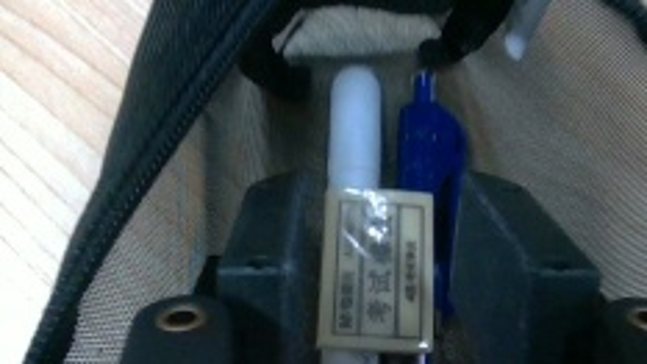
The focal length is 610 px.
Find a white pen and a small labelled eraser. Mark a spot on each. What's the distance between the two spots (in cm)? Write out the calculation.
White pen: at (354, 156), depth ≈ 12.4 cm
Small labelled eraser: at (376, 270), depth ≈ 9.8 cm
Gap across the image ≈ 2.0 cm
Depth gap = 12.4 - 9.8 = 2.6 cm
Straight-line distance = sqrt(gap across the image^2 + depth gap^2) = sqrt(2.0^2 + 2.6^2) = 3.3 cm
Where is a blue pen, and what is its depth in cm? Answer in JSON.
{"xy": [429, 162], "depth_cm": 12.7}
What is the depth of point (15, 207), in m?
0.15
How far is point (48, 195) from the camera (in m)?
0.15
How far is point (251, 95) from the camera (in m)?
0.16
